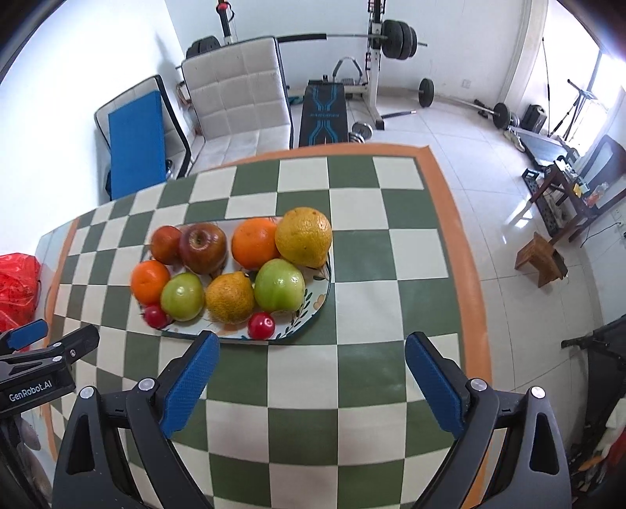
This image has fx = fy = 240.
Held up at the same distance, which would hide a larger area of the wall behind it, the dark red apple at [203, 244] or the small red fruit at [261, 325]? the dark red apple
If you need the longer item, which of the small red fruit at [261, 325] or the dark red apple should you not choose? the small red fruit
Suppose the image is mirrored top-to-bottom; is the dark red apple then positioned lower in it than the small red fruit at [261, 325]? yes
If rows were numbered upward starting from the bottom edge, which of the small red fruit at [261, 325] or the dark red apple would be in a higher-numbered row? the dark red apple
